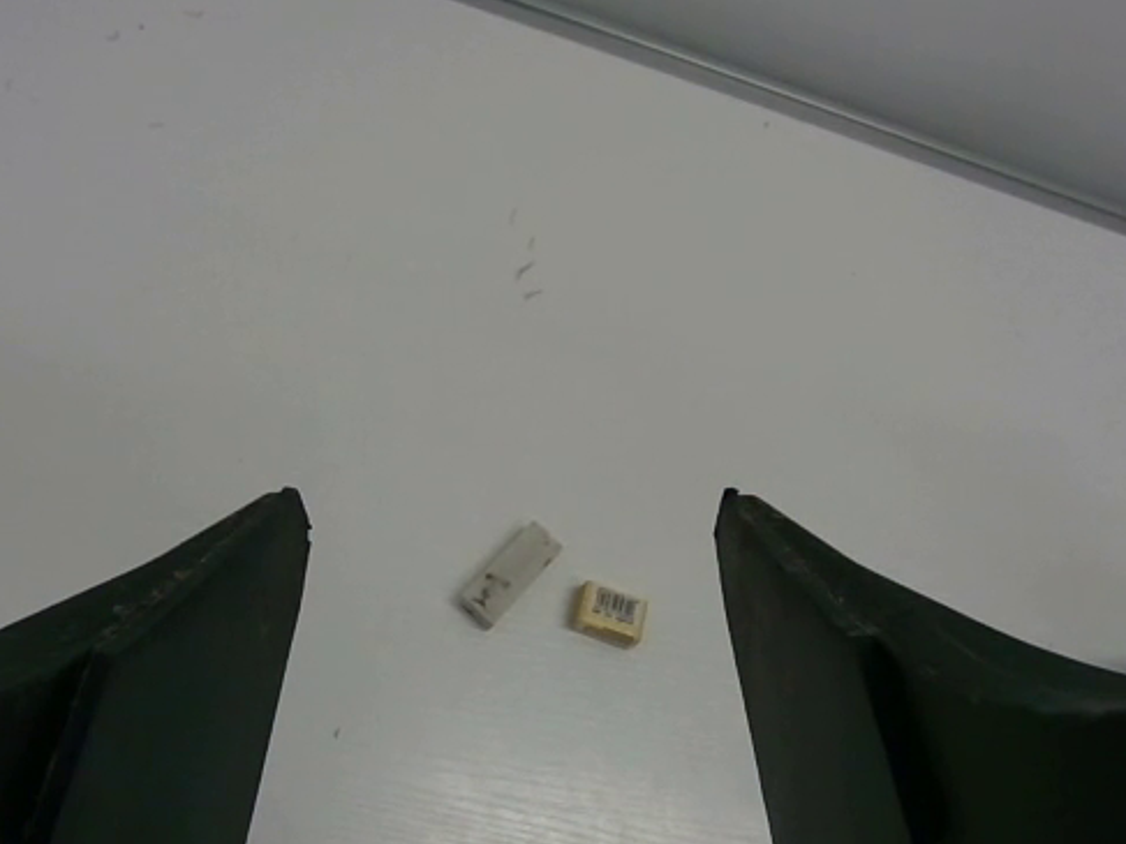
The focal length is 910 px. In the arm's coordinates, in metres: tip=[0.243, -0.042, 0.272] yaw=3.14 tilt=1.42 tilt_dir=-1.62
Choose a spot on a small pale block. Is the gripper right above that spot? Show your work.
Small pale block: at (604, 613)
Spot straight below the gripper: (330, 774)
Offset right in the picture: about 0.118 m
Offset up in the picture: about 0.073 m
Picture right, in the arm's axes = (cos(yaw), sin(yaw)) = (cos(3.14), sin(3.14)) = (-1.000, 0.002)
Picture up, in the arm's axes = (-sin(yaw), cos(yaw)) = (-0.002, -1.000)
Move = offset right * picture right + offset up * picture up = 0.118 * (-1.000, 0.002) + 0.073 * (-0.002, -1.000) = (-0.118, -0.073) m
Target = tip + move = (0.243, -0.042) + (-0.118, -0.073) = (0.125, -0.115) m
Distance to move = sqrt((-0.118)^2 + (-0.073)^2) = 0.139 m
Lined up (within 0.02 m)? 0.139 >= 0.02, so no
